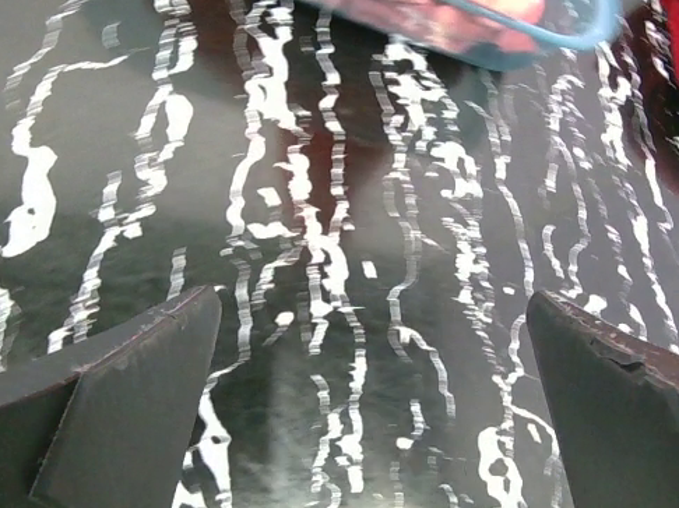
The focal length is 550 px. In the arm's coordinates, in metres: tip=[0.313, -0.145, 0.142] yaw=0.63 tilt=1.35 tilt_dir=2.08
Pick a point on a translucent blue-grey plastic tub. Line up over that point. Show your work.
Translucent blue-grey plastic tub: at (471, 11)
Going straight down, the gripper lands at: (240, 389)
Offset right in the image ≈ 0.095 m
Offset up in the image ≈ 0.223 m
Image right, in the arm's axes = (cos(yaw), sin(yaw)) = (cos(0.63), sin(0.63)) = (0.808, 0.589)
Image up, in the arm's axes = (-sin(yaw), cos(yaw)) = (-0.589, 0.808)
Move = offset right · image right + offset up · image up = 0.095 · (0.808, 0.589) + 0.223 · (-0.589, 0.808) = (-0.055, 0.236) m
New position = tip + move = (0.313, -0.145) + (-0.055, 0.236) = (0.258, 0.091) m
Distance to move = √((-0.055)² + 0.236²) = 0.242 m
Lined up to begin with (within 0.02 m)? 0.242 ≥ 0.02, so no
